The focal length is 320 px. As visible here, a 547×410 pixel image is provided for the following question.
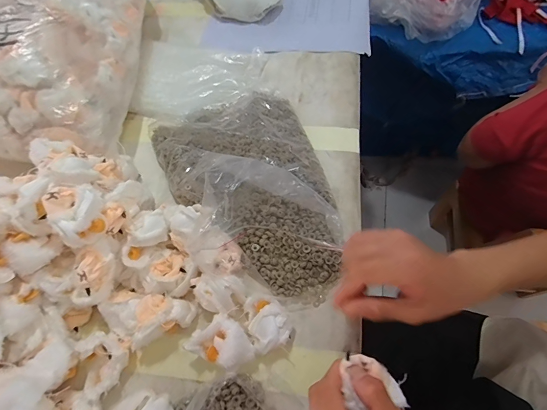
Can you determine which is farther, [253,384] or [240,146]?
[240,146]

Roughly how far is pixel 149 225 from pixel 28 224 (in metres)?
0.110

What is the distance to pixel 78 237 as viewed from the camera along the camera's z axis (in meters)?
0.326

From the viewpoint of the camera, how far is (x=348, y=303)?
27.2 centimetres

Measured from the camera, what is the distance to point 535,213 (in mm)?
575

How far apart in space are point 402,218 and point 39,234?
3.530 ft

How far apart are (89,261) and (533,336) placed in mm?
552

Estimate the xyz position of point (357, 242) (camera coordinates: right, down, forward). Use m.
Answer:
(0.078, 0.035, 0.289)

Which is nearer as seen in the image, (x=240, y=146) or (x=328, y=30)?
(x=240, y=146)

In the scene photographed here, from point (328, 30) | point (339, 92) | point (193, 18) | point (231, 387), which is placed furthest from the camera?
point (193, 18)

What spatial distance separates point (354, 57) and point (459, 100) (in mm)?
434

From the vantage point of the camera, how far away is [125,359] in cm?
35.1

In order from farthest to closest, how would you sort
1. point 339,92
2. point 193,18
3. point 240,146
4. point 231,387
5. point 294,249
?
point 193,18 > point 339,92 > point 240,146 > point 294,249 > point 231,387

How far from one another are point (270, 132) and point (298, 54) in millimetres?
193

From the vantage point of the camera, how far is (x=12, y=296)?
0.331m

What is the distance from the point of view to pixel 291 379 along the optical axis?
33.4 cm

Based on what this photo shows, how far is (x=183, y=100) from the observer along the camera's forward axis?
1.718 ft

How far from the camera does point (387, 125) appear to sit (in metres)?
1.040

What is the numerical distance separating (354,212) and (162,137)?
299 mm

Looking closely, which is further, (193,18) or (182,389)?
(193,18)

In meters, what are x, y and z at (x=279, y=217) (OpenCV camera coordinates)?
(0.008, 0.017, 0.404)

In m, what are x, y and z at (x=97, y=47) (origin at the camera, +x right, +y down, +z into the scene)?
(-0.256, -0.230, 0.480)

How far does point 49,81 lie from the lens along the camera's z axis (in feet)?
1.417
